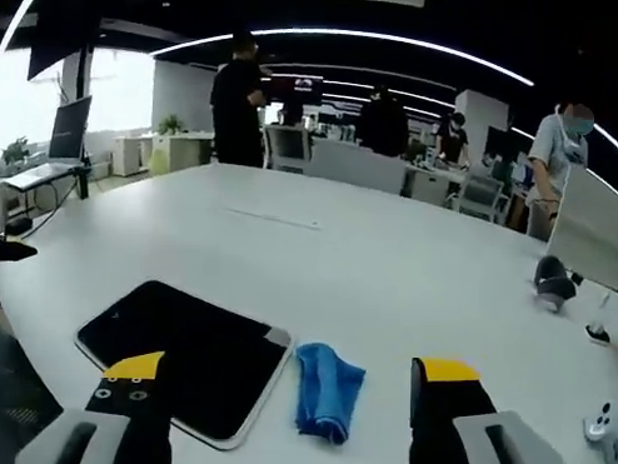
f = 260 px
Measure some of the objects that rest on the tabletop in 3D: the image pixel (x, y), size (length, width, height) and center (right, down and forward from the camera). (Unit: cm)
blue cloth: [329, 385]; [9.1, 7.3, 3.6]; [1.5, 14.5, 21.1] cm

